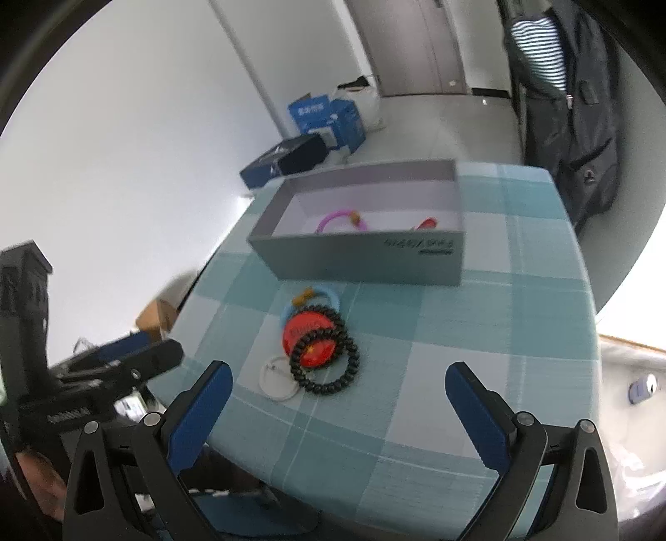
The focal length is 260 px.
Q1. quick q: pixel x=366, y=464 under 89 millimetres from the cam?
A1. no

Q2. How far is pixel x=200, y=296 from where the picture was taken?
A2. around 298 millimetres

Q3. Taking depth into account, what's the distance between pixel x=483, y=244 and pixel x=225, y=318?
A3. around 273 millimetres

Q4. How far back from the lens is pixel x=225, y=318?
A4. around 262 millimetres

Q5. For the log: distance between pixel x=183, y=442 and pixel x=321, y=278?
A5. around 194 millimetres

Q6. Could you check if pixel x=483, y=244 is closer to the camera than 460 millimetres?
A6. yes

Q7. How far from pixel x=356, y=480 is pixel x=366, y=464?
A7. around 14 millimetres

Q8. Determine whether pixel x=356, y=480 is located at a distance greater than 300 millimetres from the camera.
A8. no

